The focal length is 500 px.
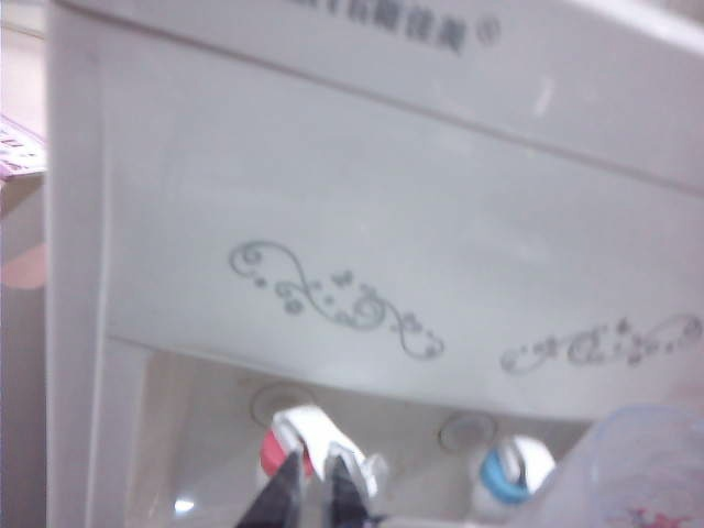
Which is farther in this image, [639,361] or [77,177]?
[639,361]

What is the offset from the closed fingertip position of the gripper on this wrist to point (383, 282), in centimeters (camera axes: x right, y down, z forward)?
(1.7, -3.2, 8.4)

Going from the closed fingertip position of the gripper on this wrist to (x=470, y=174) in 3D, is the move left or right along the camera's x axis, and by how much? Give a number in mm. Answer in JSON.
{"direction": "right", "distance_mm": 45}

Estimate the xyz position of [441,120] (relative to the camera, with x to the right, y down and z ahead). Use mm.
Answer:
(24, -44, 152)

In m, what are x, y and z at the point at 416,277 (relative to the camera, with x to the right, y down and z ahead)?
(0.020, 0.004, 0.179)

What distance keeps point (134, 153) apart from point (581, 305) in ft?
0.540

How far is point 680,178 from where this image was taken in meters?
0.170

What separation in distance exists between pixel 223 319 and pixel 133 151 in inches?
2.54

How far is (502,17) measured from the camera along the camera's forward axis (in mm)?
141

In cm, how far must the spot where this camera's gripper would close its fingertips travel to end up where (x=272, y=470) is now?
12.2

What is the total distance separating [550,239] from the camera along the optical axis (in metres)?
0.176

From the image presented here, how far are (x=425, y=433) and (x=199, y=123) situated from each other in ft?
0.678

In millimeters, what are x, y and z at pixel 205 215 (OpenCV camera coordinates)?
(-50, -16, 161)

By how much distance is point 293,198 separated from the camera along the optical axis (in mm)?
160

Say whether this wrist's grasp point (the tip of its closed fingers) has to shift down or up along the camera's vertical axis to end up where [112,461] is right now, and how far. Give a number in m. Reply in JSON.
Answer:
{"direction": "down", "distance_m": 0.045}

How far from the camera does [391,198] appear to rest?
163mm

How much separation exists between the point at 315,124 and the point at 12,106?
0.449 m

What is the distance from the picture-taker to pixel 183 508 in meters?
0.287

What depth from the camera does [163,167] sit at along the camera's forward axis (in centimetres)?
15.3

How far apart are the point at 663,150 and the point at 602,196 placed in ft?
0.077

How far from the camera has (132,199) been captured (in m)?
0.157

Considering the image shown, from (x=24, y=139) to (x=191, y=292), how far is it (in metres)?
0.324

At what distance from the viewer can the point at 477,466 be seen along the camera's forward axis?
25.4cm
